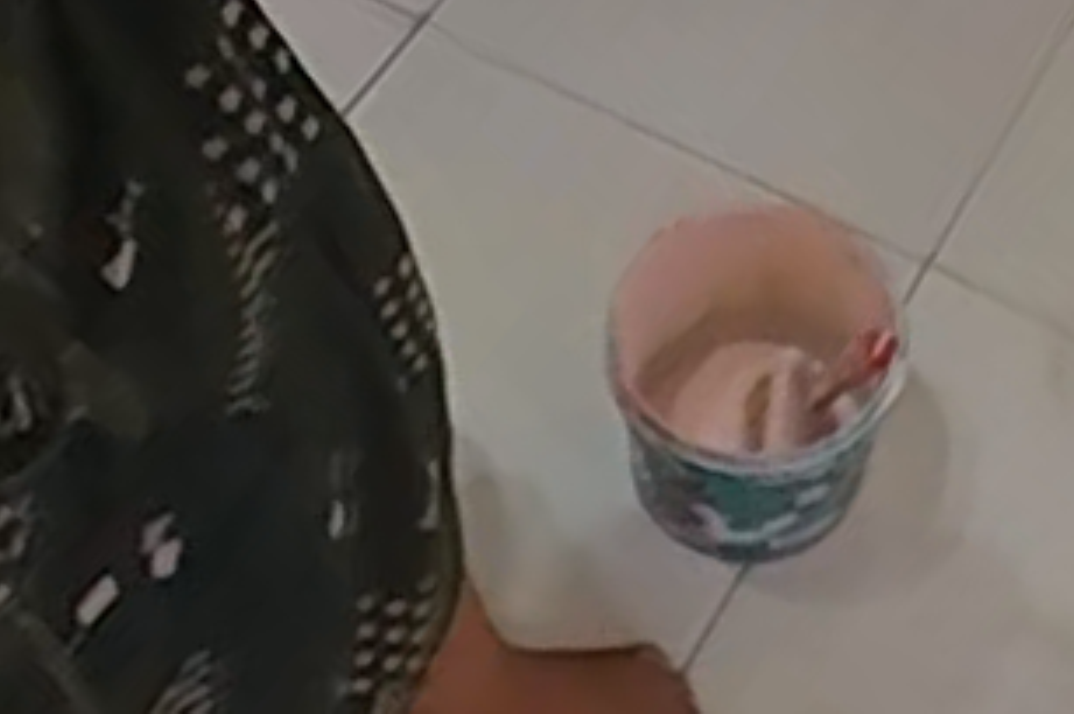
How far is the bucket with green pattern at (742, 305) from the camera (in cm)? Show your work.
Edge pixels: (753, 204), (753, 564)
Real span ≈ 20.8 cm
Apparent span = 564 - 204 = 360 px
Focal length ≈ 1960 px
Distance = focal length * real span / apparent span = 1960 * 20.8 / 360 = 113.2 cm
